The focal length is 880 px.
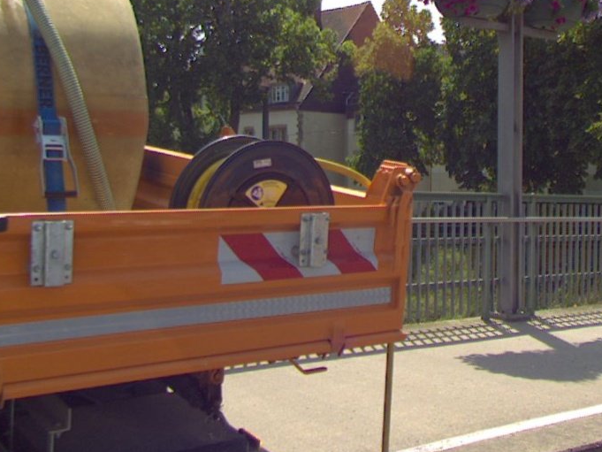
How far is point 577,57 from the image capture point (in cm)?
3366

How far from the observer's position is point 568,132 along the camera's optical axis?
3799 centimetres

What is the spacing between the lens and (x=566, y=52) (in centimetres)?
3331

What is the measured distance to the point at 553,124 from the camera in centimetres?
3468

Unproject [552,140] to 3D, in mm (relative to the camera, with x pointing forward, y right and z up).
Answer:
(34972, 10212, 3328)

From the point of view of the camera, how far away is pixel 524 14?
929 cm

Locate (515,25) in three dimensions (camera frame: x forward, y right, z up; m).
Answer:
(9.09, 2.27, 2.04)

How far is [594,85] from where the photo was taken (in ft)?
105

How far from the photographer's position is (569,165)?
35.2 metres

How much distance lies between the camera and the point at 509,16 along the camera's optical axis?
9170 mm

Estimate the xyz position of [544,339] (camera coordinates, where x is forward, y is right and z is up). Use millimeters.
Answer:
(7982, 2234, -991)

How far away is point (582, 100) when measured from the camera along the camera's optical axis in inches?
1291
